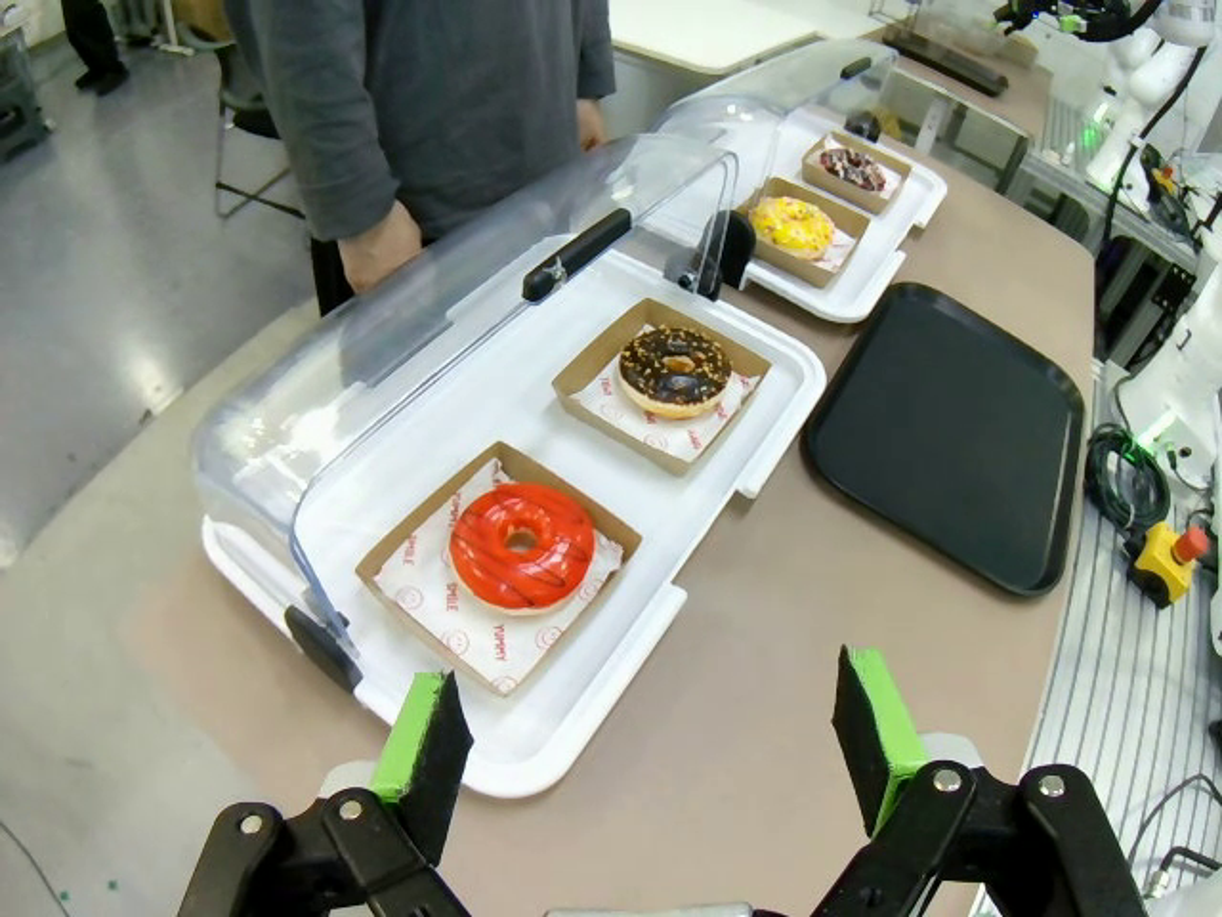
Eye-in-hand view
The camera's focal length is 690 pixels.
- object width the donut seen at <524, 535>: 3.5 inches
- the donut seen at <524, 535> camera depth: 17.7 inches
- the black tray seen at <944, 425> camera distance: 23.9 inches
